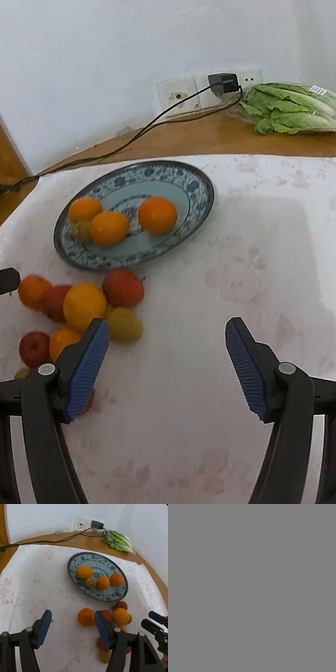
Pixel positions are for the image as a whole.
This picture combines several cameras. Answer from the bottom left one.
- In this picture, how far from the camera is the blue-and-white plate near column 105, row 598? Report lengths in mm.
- 191 mm
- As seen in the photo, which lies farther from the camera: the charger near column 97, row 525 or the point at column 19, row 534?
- the charger near column 97, row 525
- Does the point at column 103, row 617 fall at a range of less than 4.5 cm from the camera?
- no
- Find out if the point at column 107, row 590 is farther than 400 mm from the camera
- no
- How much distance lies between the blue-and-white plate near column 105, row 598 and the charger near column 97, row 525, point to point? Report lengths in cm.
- 43.9 cm
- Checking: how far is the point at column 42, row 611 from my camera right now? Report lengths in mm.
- 143 mm
